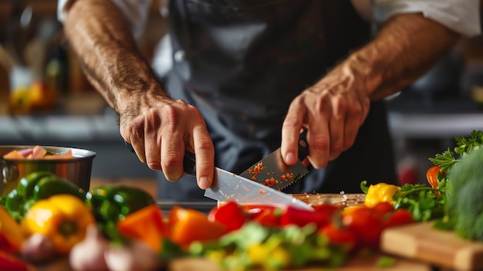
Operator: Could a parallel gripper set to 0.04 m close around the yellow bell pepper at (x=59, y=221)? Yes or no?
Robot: No
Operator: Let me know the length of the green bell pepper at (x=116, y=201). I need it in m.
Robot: Approximately 0.08 m
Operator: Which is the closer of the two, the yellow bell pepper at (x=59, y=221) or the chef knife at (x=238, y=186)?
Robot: The yellow bell pepper
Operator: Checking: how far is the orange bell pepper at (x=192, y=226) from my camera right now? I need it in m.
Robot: Approximately 1.31 m
